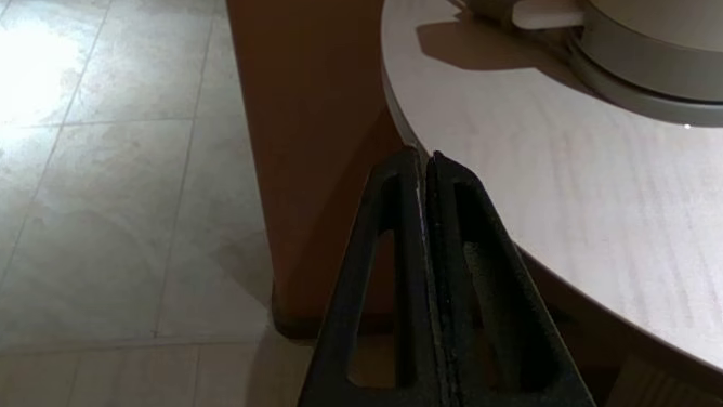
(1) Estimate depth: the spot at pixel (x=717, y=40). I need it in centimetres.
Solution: 36.4 cm
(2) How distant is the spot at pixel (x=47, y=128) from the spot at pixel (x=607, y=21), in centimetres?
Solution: 157.2 cm
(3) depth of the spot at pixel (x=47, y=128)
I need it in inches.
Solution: 66.3 in
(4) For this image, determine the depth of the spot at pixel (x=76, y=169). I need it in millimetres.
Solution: 1574 mm
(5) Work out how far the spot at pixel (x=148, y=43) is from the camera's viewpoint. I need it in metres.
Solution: 1.922 m
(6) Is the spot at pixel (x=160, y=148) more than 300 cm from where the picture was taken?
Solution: nope
